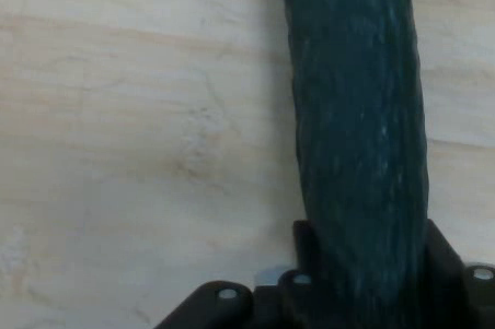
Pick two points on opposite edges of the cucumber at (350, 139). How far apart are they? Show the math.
Real size ≈ 3.4 cm
Opposite edges: (296, 145), (425, 132)
Apparent size = sqrt((425 - 296)^2 + (145 - 132)^2) = 130 px
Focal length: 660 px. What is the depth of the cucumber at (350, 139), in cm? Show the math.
Depth = focal length * real size / apparent size = 660 * 3.4 / 130 = 17.3 cm
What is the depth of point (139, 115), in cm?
21.9
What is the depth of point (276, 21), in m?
0.23
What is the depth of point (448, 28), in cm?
22.2
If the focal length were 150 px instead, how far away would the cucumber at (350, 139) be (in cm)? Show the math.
Depth = focal length * real size / apparent size = 150 * 3.4 / 130 = 3.9 cm
